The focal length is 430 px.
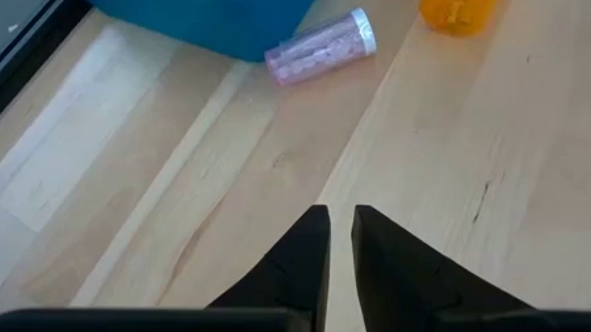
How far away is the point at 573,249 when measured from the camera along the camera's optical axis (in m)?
0.187

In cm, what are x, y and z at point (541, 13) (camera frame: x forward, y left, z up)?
(24.4, -14.4, 8.9)

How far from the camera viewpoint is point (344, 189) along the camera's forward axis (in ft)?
0.728

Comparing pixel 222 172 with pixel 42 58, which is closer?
pixel 222 172

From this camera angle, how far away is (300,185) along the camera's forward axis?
228 millimetres

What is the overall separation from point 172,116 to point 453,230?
0.583ft

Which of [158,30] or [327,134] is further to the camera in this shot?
[158,30]

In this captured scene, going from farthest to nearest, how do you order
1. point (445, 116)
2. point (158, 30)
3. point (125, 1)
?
point (158, 30) > point (125, 1) > point (445, 116)

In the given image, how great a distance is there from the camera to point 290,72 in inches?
9.84

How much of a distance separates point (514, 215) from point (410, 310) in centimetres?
15.5

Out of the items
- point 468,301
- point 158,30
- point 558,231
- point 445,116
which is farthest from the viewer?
point 158,30

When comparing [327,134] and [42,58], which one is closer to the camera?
[327,134]

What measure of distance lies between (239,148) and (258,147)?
11 millimetres

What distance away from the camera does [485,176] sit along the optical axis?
21.0 cm

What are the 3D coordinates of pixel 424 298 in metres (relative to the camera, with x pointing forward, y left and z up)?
(0.064, -0.019, -0.020)

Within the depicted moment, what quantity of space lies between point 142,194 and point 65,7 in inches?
6.96

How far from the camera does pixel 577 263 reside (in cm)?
18.4

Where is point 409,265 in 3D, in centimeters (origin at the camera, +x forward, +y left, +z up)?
(7.4, -2.0, -1.7)

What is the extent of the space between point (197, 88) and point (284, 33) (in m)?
0.066

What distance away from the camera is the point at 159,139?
262 mm

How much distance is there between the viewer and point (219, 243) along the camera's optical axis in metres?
0.223

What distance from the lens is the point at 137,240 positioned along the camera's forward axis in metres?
0.233

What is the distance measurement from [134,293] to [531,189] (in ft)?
0.669
